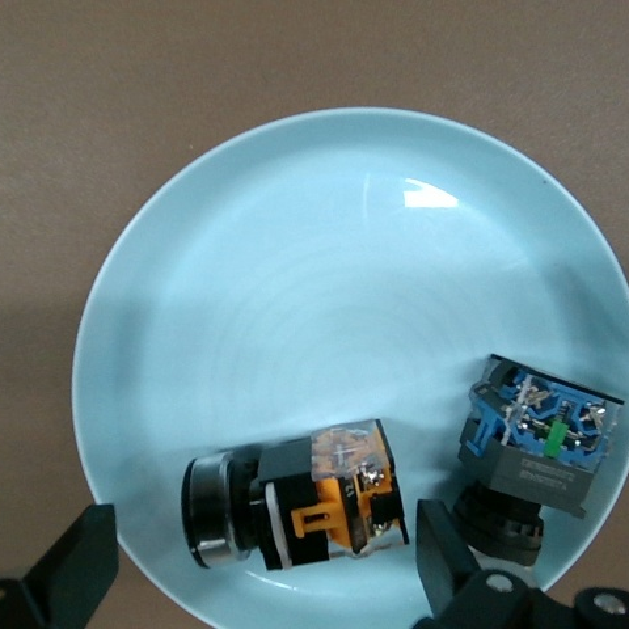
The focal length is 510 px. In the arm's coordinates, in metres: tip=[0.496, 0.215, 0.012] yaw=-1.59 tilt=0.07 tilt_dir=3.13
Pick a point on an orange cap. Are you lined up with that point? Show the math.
Orange cap: pixel (304, 511)
Where the gripper would land: (269, 512)
Gap right in the picture: about 0.012 m
Gap up in the picture: about 0.007 m
Picture right, in the arm's axes = (cos(yaw), sin(yaw)) = (cos(-1.59), sin(-1.59)) = (-0.019, -1.000)
Picture up, in the arm's axes = (-sin(yaw), cos(yaw)) = (1.000, -0.019)
Move = gap right * picture right + gap up * picture up = 0.012 * (-0.019, -1.000) + 0.007 * (1.000, -0.019) = (0.007, -0.012) m
Target = tip + move = (0.496, 0.215) + (0.007, -0.012) = (0.503, 0.203) m
Length of the move = sqrt(0.007^2 + (-0.012)^2) = 0.014 m
Lined up (within 0.02 m)? 0.014 < 0.02, so yes
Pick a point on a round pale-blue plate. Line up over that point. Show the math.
Round pale-blue plate: pixel (350, 236)
Where the gripper would land: (269, 512)
Gap right in the picture: about 0.029 m
Gap up in the picture: about 0.088 m
Picture right, in the arm's axes = (cos(yaw), sin(yaw)) = (cos(-1.59), sin(-1.59)) = (-0.019, -1.000)
Picture up, in the arm's axes = (-sin(yaw), cos(yaw)) = (1.000, -0.019)
Move = gap right * picture right + gap up * picture up = 0.029 * (-0.019, -1.000) + 0.088 * (1.000, -0.019) = (0.087, -0.031) m
Target = tip + move = (0.496, 0.215) + (0.087, -0.031) = (0.583, 0.184) m
Length of the move = sqrt(0.087^2 + (-0.031)^2) = 0.092 m
Lined up before the move (within 0.02 m)? 0.092 >= 0.02, so no
